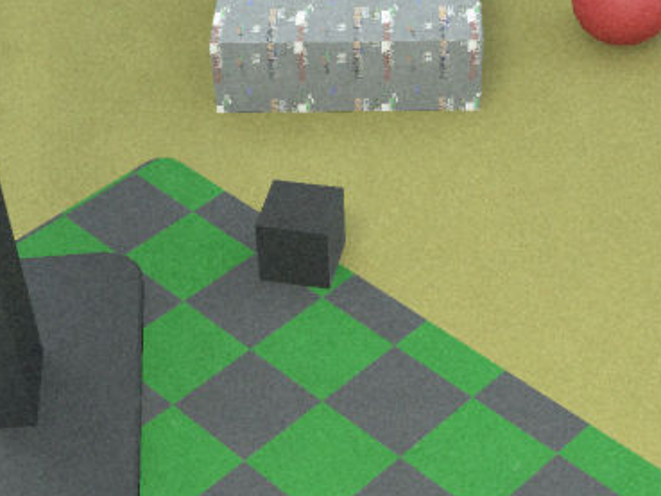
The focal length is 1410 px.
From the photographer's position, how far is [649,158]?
2.973ft

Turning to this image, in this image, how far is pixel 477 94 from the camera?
0.942 m

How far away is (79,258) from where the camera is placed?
838mm

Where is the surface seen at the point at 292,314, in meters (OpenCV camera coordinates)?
(-0.022, 0.038, 0.811)

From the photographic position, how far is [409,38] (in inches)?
36.08

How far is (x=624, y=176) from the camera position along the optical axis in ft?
2.932

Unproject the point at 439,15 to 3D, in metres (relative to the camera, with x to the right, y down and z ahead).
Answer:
(0.072, -0.153, 0.935)

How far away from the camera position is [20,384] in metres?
0.718

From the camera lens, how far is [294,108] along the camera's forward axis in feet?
3.131

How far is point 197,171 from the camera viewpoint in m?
0.914

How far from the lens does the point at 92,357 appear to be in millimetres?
777
